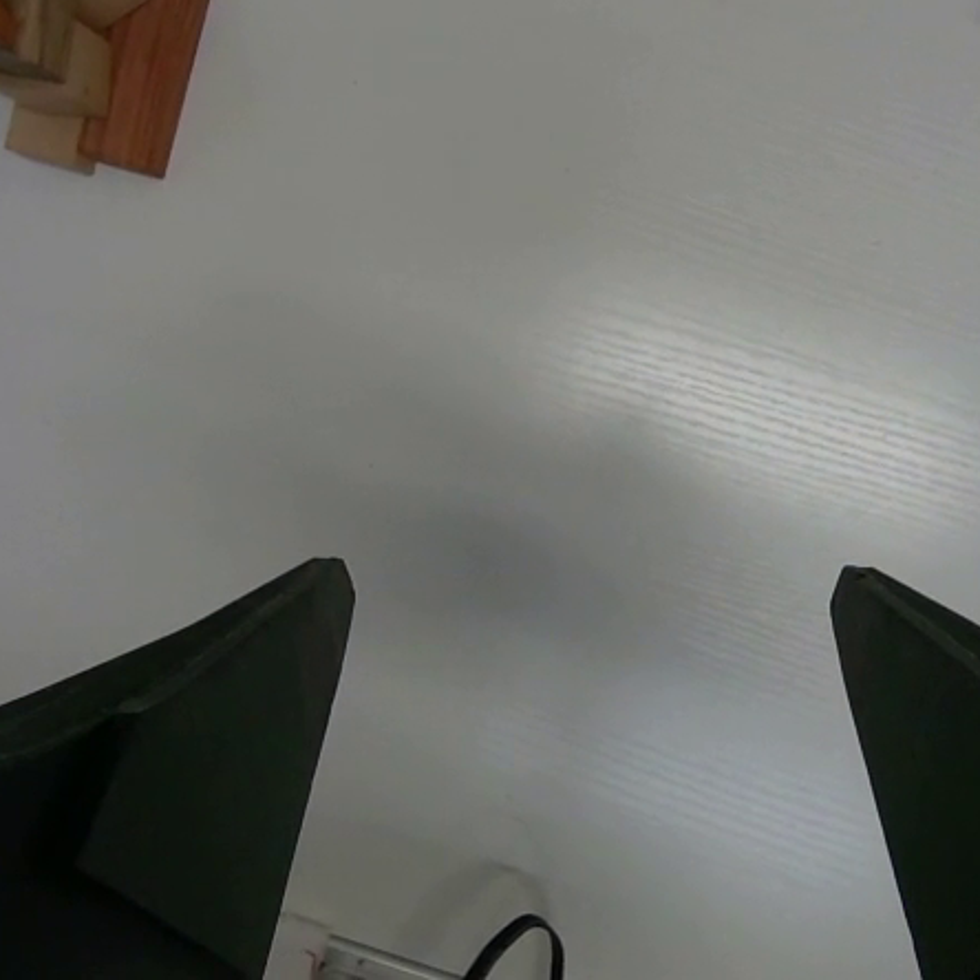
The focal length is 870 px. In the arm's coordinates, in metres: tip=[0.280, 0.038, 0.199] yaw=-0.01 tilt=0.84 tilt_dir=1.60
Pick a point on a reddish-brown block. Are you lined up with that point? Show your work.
Reddish-brown block: pixel (155, 40)
Going straight down, the gripper lands at: (611, 503)
Offset right in the picture ≈ -0.183 m
Offset up in the picture ≈ 0.189 m
Picture right, in the arm's axes = (cos(yaw), sin(yaw)) = (cos(-0.01), sin(-0.01)) = (1.000, -0.010)
Picture up, in the arm's axes = (-sin(yaw), cos(yaw)) = (0.010, 1.000)
Move = offset right · picture right + offset up · picture up = -0.183 · (1.000, -0.010) + 0.189 · (0.010, 1.000) = (-0.181, 0.191) m
Goal = tip + move = (0.280, 0.038) + (-0.181, 0.191) = (0.099, 0.229) m
Length of the move = √((-0.181)² + 0.191²) = 0.263 m
Lined up (within 0.02 m)? 0.263 ≥ 0.02, so no
